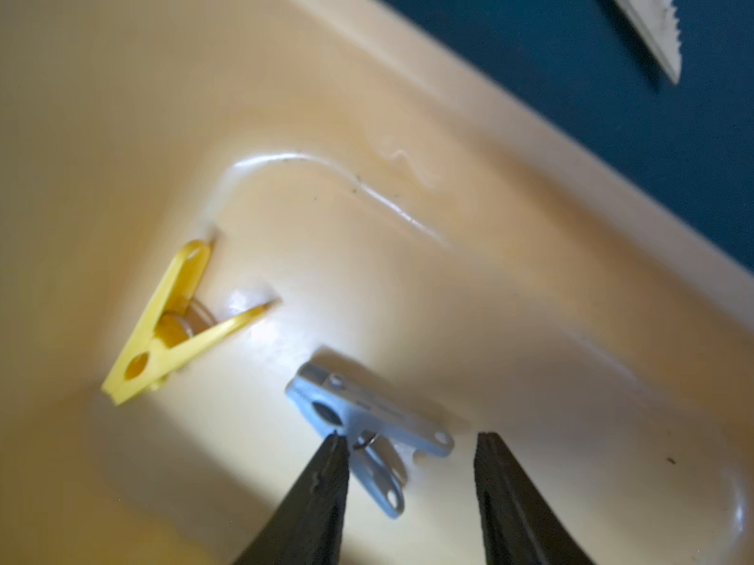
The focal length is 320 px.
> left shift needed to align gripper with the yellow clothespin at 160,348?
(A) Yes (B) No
(A) Yes
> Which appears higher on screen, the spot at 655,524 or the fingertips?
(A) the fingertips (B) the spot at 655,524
(A) the fingertips
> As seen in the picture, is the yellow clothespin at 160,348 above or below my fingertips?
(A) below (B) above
(B) above
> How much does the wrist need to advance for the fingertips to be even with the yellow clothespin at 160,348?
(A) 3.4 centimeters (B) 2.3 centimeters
(B) 2.3 centimeters
